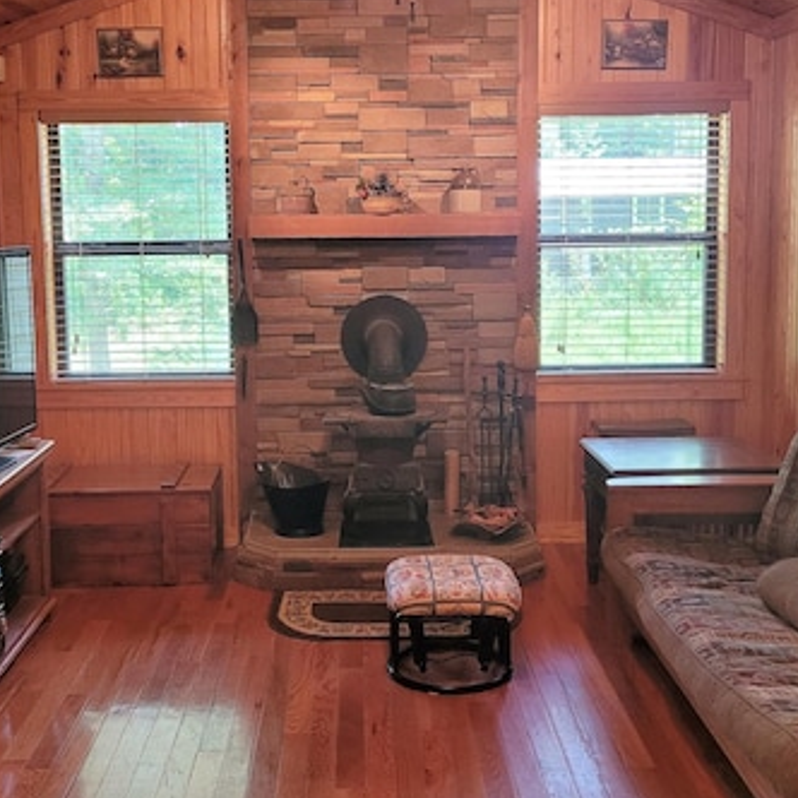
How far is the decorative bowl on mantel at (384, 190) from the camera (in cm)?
496.5
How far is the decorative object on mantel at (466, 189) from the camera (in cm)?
499.2
